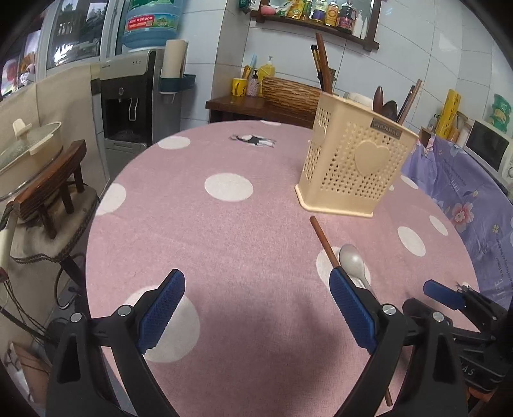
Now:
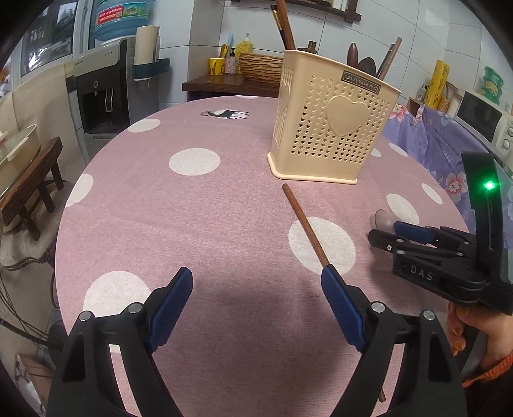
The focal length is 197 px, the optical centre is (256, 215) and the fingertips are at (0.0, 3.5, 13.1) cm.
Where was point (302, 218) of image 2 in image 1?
[327, 248]
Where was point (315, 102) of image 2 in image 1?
[346, 145]
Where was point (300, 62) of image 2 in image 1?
[338, 109]
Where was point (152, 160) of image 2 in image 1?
[188, 181]
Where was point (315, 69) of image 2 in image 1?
[350, 116]
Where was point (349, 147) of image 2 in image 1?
[370, 185]
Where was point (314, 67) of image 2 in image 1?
[349, 114]
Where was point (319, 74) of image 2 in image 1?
[352, 120]
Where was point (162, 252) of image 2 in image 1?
[205, 272]
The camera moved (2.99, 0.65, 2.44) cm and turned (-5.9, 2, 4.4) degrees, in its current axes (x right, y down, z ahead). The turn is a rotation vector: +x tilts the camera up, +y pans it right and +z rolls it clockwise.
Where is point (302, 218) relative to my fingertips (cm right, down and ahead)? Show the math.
Same point in image 1: (327, 248)
Lens distortion: too large to triangulate
Depth ≈ 19.5 cm
Right of the camera = (x − centre x) × depth / focal length = (302 − 256) × 19.5 / 197 = 4.6 cm
Down from the camera = (y − centre y) × depth / focal length = (218 − 215) × 19.5 / 197 = 0.3 cm
From the fingertips = (right, down, depth) − fingertips = (4.6, 0.3, 19.5) − (0.0, 3.5, 13.1) = (4.6, -3.2, 6.4) cm
Would closing now pinch that exact spot? no
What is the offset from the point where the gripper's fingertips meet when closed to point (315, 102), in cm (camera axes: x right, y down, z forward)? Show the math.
Same point in image 1: (346, 145)
Lens distortion: too large to triangulate
Depth ≈ 17.1 cm
Right of the camera ≈ 6.0 cm
Down from the camera ≈ -11.6 cm
From the fingertips = (right, down, depth) − fingertips = (6.0, -11.6, 17.1) − (0.0, 3.5, 13.1) = (6.0, -15.1, 4.0) cm
Would closing now pinch that exact spot? no
